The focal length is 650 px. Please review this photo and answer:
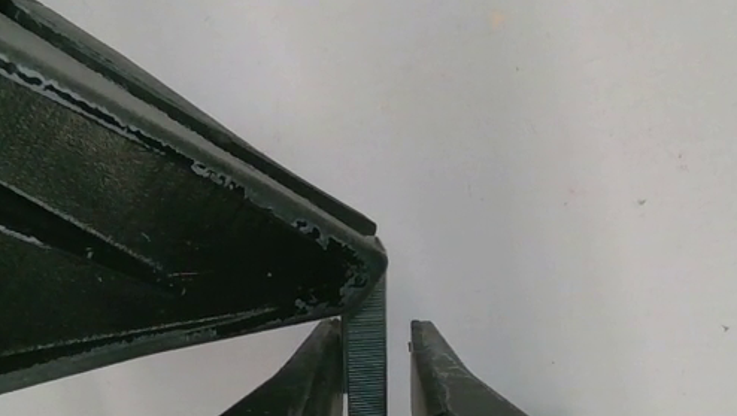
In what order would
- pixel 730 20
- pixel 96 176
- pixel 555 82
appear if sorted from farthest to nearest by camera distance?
1. pixel 555 82
2. pixel 730 20
3. pixel 96 176

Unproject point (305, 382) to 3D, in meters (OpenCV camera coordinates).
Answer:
(-0.010, 0.028, 0.100)

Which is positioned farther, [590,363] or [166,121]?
[590,363]

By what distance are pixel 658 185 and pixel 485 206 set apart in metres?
0.048

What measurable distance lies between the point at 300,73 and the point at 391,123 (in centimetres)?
3.8

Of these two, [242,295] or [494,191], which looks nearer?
[242,295]

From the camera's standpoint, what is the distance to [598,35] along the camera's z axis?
16.1 cm

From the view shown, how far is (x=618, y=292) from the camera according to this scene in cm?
17.0

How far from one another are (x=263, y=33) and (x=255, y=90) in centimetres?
1.9

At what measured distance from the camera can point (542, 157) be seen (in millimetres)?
175

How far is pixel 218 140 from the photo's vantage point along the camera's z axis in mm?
127

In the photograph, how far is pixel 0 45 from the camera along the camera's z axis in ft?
0.288

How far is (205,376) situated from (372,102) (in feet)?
0.494

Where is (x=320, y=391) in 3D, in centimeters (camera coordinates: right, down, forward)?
(-0.8, 2.9, 9.8)

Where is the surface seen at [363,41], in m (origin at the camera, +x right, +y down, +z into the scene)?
(-0.001, -0.050, 0.200)

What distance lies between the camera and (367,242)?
0.110 meters

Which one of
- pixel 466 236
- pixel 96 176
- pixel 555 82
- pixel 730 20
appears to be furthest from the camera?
pixel 466 236

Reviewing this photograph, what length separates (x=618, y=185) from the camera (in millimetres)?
165

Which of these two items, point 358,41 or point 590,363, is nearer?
point 590,363

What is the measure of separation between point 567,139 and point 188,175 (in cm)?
10.7

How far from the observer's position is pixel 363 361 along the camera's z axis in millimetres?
127

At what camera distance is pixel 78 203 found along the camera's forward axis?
0.328 ft

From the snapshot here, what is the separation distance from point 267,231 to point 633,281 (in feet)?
0.350
